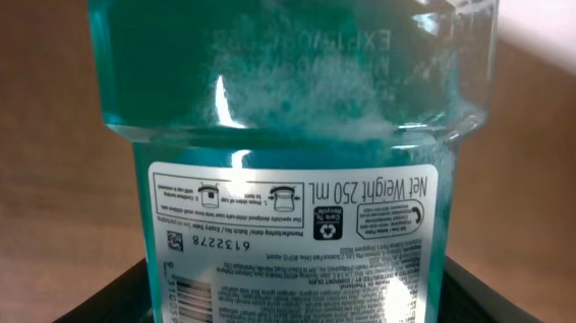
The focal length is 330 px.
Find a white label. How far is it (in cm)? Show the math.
Position in the image: (294, 247)
Edges: (156, 245), (430, 245)
Size in the image = 430 − 156 = 274 px
Real size ≈ 5.3 cm
Depth = focal length × real size / size in the image = 330 × 5.3 / 274 = 6.4 cm
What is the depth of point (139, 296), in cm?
7.1
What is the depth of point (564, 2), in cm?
50.3
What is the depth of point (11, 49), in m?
0.329
